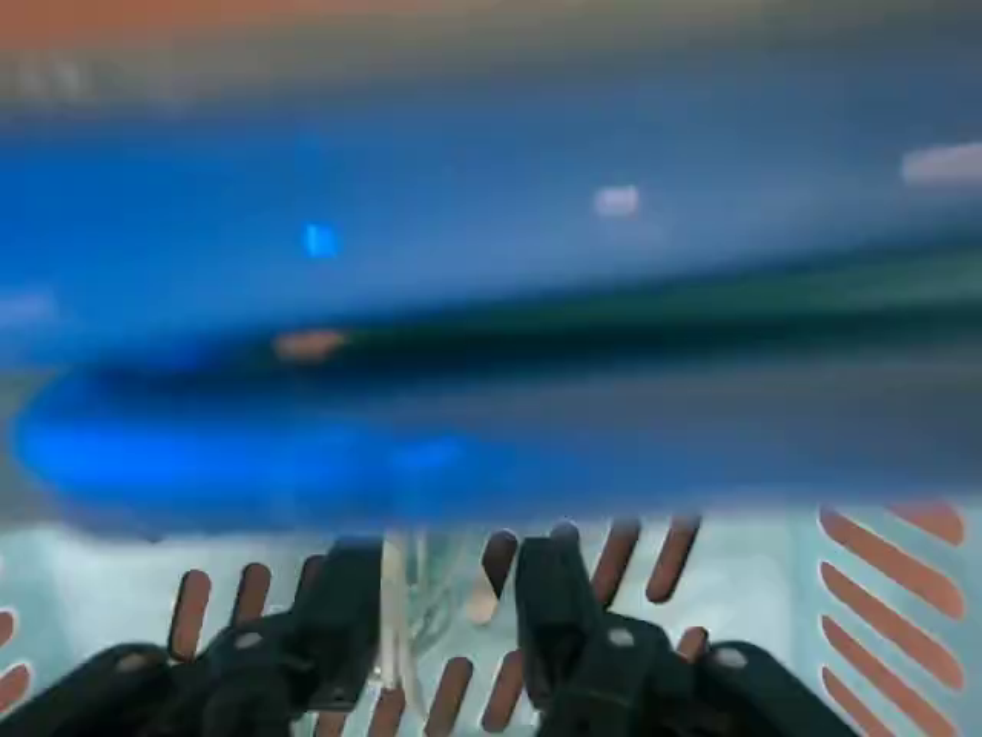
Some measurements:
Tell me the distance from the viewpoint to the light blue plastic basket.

roughly 0.215 meters

